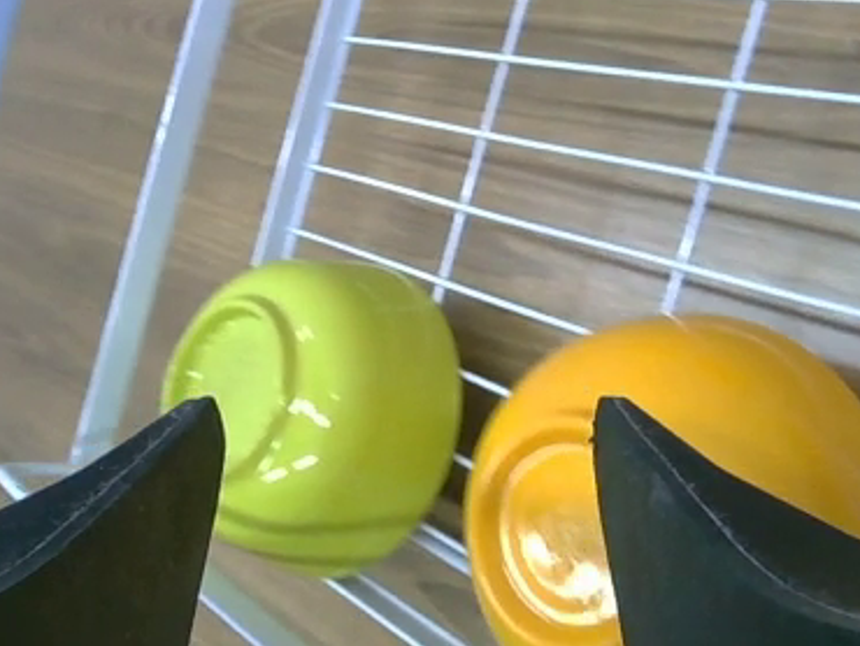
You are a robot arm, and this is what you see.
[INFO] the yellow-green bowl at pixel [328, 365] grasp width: 10 centimeters
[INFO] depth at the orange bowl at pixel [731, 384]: 20 centimeters
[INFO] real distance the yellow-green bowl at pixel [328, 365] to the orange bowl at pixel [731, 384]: 12 centimeters
